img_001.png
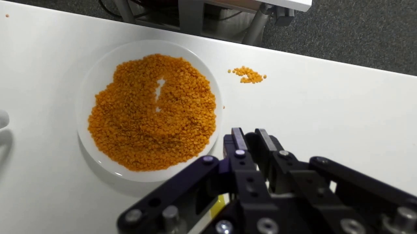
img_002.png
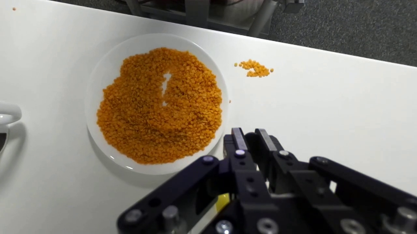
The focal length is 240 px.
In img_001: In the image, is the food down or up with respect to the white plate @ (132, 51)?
Down.
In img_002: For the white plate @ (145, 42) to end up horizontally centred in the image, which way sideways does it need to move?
Right.
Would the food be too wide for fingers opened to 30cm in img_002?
No.
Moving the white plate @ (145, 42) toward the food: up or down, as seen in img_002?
Down.
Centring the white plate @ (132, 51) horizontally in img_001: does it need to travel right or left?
Right.
